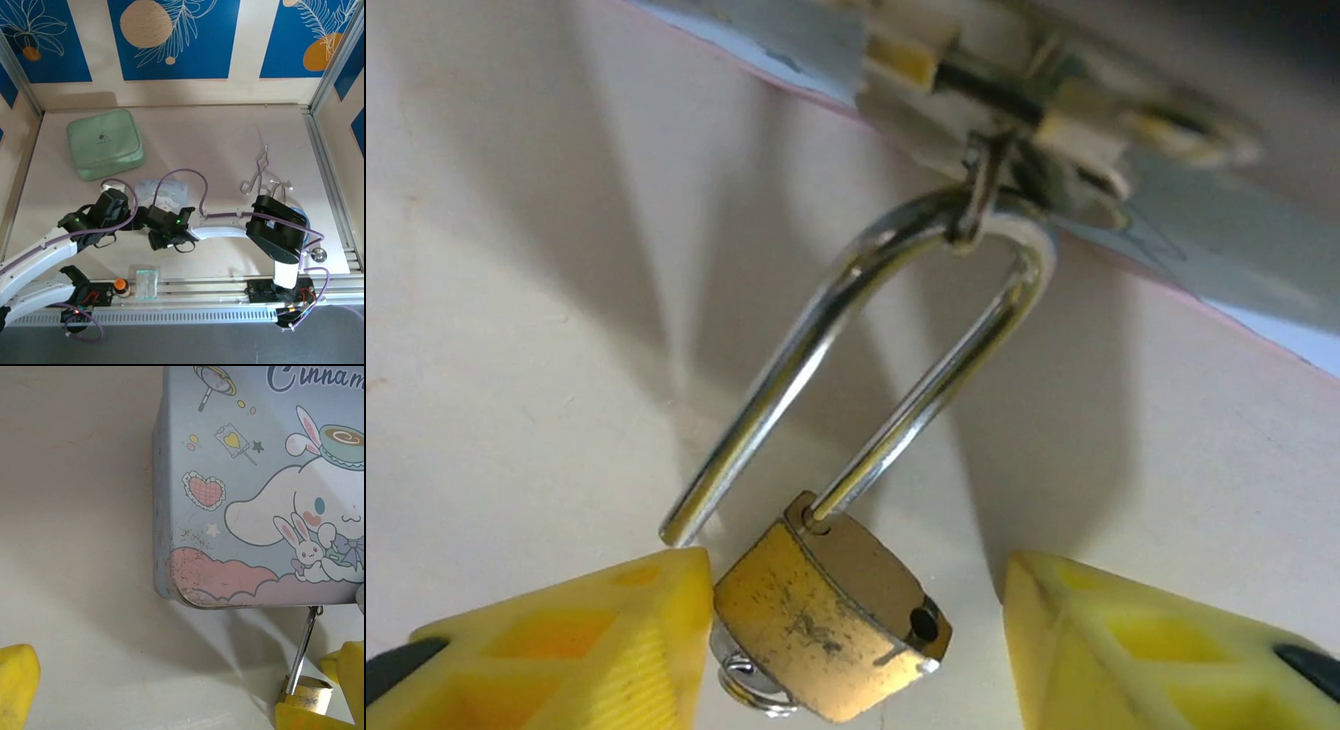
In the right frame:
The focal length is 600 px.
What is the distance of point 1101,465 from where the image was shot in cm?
9.0

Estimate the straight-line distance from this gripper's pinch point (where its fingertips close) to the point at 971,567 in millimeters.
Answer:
18

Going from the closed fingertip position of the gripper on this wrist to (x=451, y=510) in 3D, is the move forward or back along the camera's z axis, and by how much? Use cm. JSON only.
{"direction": "forward", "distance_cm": 2.3}

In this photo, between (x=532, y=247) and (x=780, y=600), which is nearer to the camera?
(x=780, y=600)

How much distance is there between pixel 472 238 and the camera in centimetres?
10.7

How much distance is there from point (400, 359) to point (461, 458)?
0.074ft

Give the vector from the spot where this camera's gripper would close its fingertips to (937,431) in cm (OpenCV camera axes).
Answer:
(1.2, -2.3, 0.0)

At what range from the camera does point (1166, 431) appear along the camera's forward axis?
0.285 ft

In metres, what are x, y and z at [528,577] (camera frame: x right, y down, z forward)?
(-0.062, 0.041, 0.115)

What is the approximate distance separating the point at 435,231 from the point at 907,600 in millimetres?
105

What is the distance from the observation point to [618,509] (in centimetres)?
10.9

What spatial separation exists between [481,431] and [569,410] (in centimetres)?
2.0

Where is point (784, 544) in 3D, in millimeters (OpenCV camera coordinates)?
(-9, 25, 83)

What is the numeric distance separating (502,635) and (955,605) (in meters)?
0.07

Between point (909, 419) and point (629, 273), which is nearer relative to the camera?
point (909, 419)

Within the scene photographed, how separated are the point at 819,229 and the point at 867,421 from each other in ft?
0.10

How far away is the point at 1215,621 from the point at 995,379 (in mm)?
41

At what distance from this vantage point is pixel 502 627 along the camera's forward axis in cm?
6.7

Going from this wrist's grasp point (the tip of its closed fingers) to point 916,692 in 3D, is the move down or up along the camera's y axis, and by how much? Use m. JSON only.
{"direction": "down", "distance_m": 0.022}

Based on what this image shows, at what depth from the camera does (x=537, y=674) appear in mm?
60

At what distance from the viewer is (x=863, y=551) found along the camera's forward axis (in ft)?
0.29

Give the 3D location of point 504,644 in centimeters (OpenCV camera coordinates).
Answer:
(-3.8, 3.1, 6.6)

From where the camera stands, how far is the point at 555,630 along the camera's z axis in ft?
0.24

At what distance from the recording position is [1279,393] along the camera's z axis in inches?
3.27
